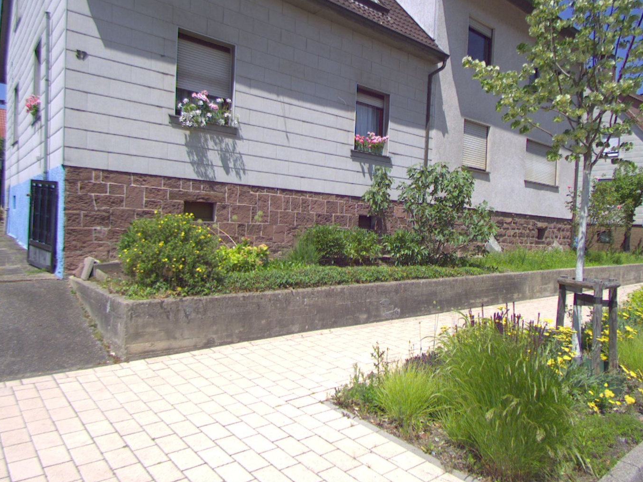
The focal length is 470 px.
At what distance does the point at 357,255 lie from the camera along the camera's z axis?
8.91 meters

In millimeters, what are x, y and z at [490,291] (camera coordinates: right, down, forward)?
(3206, 928, 8854)

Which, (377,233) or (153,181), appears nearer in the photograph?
(153,181)

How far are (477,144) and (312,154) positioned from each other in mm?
5909

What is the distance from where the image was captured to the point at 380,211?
1076cm

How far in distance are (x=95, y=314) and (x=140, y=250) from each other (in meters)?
1.07

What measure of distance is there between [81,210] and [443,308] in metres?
5.90

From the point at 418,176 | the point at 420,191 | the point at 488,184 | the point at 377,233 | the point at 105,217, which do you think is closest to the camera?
the point at 105,217

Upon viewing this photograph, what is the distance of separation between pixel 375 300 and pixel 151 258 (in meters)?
3.21

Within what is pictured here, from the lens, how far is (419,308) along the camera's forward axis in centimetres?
751

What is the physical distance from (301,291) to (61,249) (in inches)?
142

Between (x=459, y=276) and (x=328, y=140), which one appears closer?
(x=459, y=276)

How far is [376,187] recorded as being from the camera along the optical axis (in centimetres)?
1047

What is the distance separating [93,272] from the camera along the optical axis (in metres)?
6.47

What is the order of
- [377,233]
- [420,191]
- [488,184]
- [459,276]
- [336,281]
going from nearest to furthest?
[336,281] < [459,276] < [377,233] < [420,191] < [488,184]

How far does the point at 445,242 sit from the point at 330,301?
15.9 feet

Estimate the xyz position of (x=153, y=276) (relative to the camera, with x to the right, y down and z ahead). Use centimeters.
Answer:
(-186, 38, 524)

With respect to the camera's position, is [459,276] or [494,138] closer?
[459,276]

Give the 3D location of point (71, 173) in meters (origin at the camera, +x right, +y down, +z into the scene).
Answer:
(-3.59, -0.94, 6.76)

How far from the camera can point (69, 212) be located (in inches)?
268

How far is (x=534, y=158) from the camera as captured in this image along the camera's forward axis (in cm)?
1497

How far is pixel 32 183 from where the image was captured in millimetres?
7548

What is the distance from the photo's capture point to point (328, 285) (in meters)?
6.38
